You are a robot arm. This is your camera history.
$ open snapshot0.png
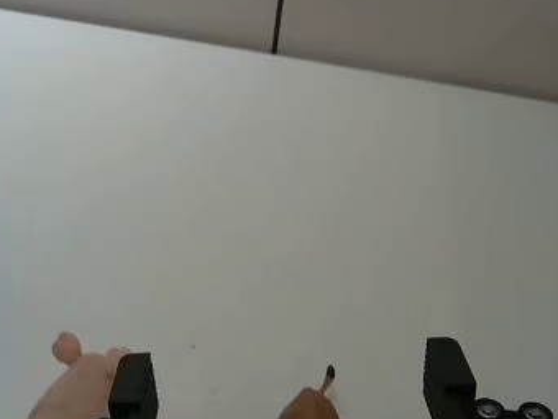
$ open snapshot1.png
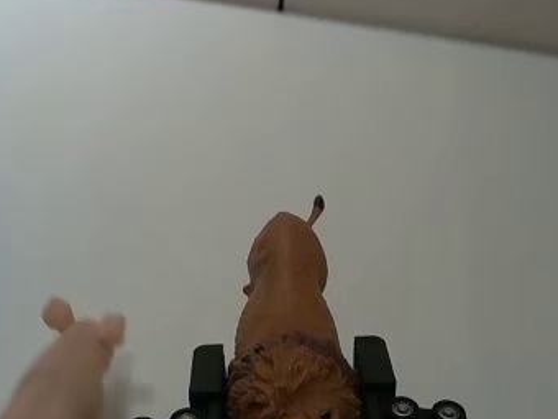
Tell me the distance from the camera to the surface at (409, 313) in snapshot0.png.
0.332m.
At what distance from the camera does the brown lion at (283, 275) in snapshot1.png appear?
0.174m.
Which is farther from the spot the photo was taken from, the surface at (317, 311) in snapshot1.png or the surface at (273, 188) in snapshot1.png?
The surface at (273, 188) in snapshot1.png.
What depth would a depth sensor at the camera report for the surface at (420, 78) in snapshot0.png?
0.515m.
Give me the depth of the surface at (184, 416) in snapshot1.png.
0.149m.
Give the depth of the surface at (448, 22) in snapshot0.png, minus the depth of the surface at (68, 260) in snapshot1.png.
0.178m.
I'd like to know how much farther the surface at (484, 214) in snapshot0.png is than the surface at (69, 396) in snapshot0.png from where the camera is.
0.180m.
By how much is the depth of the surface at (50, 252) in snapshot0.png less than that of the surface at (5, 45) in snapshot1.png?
0.093m.
